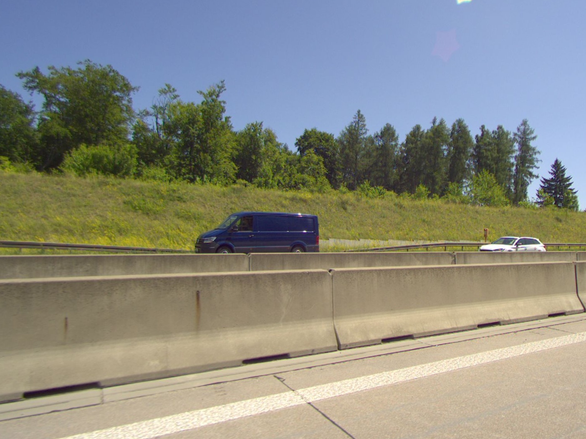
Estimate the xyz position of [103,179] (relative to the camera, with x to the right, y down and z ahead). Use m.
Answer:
(-13.56, -2.72, 31.62)

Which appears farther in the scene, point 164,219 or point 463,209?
point 463,209

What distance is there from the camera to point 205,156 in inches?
2108

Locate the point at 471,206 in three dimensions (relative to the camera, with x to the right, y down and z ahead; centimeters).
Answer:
(2184, -153, 4811)

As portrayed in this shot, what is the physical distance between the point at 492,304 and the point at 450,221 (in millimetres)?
38046

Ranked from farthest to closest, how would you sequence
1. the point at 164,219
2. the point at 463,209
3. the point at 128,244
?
the point at 463,209
the point at 164,219
the point at 128,244

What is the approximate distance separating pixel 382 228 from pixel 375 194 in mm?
7072

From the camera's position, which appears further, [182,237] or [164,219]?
[164,219]

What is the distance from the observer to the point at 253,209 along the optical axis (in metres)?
34.1

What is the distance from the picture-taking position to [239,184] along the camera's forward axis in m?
36.5

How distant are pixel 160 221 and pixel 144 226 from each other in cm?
119

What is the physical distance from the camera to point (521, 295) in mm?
7273

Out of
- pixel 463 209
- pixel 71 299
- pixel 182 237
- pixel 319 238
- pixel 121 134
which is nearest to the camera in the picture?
pixel 71 299

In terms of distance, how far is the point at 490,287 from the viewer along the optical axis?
22.8 feet

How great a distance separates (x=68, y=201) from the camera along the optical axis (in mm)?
28627

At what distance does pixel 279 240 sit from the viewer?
2000 centimetres

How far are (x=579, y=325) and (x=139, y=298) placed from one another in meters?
6.61

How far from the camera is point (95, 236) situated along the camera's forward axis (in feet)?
79.2

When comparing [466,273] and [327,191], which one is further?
[327,191]

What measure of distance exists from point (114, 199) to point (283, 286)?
2787cm

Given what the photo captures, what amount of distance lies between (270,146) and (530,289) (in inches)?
2164

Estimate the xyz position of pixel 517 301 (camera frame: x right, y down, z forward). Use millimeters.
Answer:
(4130, 1454, 7136)

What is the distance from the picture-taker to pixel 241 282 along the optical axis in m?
4.98
